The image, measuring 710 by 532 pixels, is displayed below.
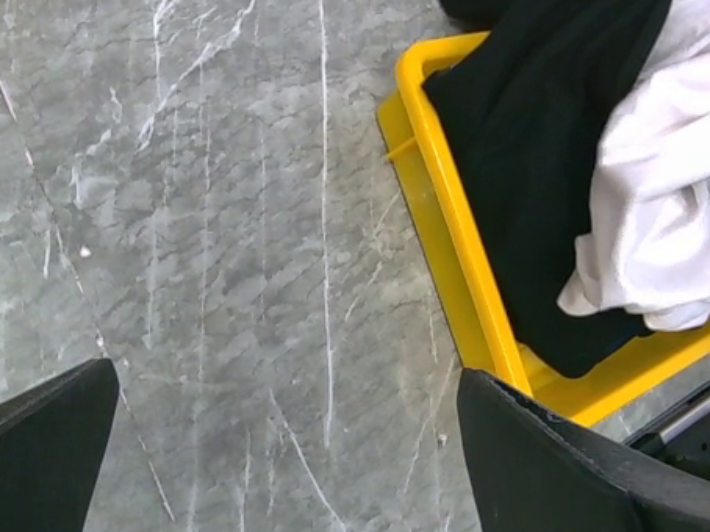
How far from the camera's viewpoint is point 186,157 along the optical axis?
0.35 m

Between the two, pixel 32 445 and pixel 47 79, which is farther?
pixel 47 79

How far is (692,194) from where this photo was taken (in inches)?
13.52

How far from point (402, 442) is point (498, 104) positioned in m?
0.21

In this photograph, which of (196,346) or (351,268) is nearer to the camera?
(196,346)

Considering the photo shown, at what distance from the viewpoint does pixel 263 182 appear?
367 mm

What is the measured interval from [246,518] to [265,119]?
0.764 feet

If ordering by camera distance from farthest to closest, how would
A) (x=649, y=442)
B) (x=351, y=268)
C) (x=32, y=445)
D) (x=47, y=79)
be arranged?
(x=649, y=442) → (x=351, y=268) → (x=47, y=79) → (x=32, y=445)

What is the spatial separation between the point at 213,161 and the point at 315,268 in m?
0.09

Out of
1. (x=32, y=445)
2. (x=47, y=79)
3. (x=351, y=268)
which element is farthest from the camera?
(x=351, y=268)

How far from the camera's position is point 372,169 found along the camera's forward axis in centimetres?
40.5

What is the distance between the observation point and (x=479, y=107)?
346mm

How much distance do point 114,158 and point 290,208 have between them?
10.4cm

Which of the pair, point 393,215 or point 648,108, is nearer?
point 648,108

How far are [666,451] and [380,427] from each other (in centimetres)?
25.3

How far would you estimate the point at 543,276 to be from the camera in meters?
0.37

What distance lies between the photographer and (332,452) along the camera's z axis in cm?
35.7

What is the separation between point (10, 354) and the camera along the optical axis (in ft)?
0.94

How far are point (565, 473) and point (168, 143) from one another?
305mm

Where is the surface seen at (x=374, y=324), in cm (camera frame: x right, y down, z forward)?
(1.2, 3.7, 38.5)

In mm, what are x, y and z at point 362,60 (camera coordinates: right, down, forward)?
(4, -136, 416)

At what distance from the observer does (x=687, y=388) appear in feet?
1.69

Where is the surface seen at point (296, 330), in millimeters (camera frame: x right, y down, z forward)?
(-35, 38, 360)
